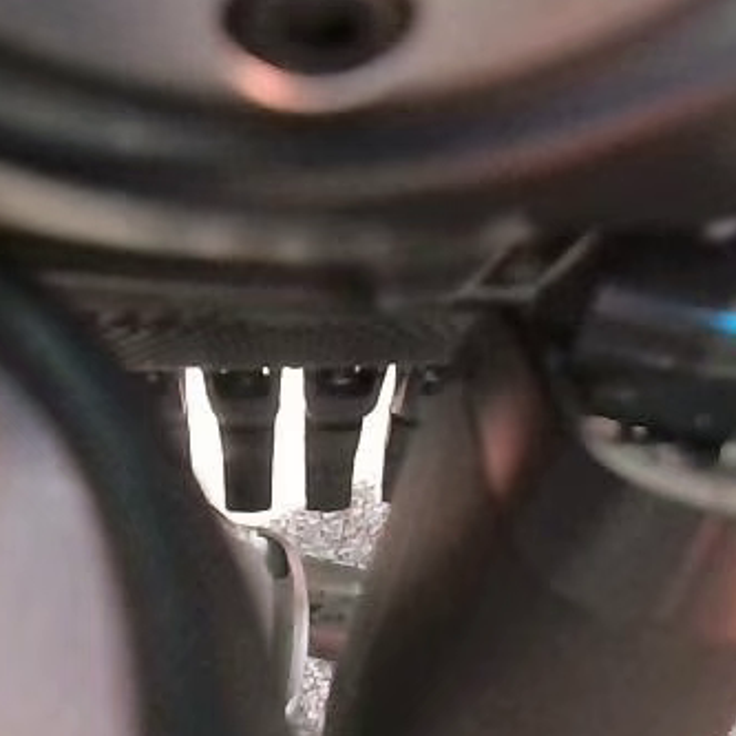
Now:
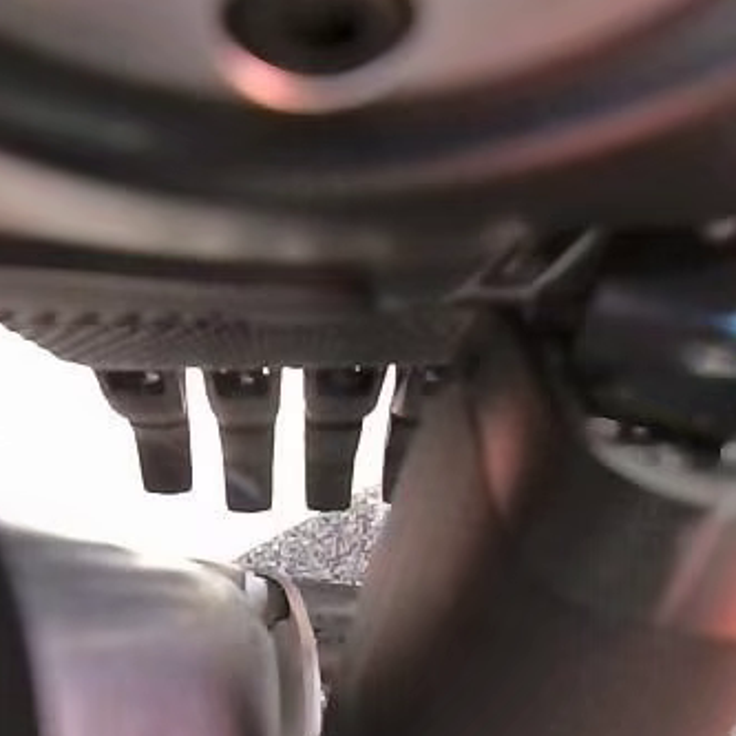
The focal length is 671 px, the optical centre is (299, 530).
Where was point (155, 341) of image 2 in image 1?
on the gripper
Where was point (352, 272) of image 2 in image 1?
on the gripper
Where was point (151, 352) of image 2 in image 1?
on the gripper
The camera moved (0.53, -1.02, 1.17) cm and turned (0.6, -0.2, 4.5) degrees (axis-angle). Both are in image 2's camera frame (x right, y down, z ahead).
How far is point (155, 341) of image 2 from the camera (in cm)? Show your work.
In image 1: it moves with the camera, so can't triangulate
Depth by eye ≈ 8.0 cm
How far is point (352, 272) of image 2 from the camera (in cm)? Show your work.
In image 1: it moves with the camera, so can't triangulate
Depth by eye ≈ 6.3 cm
